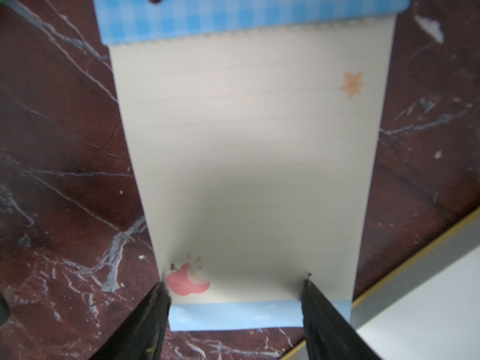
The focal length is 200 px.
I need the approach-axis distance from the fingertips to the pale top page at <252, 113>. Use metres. 0.010 m
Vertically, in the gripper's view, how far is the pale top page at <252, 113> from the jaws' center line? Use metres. up 0.075 m
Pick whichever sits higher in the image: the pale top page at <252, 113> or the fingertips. the pale top page at <252, 113>
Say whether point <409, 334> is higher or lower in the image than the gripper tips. lower
